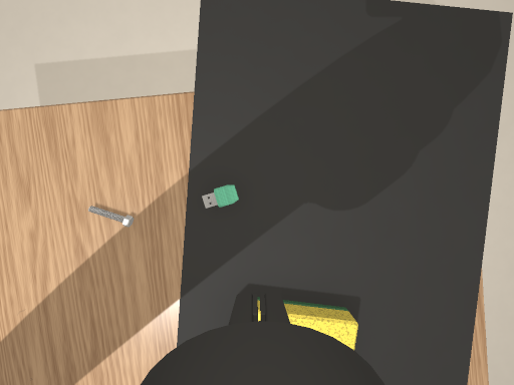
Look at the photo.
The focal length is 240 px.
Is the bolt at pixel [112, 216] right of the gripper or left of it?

Left.

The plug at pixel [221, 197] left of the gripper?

Yes.

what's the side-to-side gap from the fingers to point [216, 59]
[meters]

Left: 0.038 meters.

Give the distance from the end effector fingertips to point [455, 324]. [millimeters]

236 millimeters.

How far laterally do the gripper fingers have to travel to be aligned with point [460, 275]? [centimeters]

Right: 19.8 centimeters.

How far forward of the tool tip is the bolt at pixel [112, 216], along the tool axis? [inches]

4.0 inches.

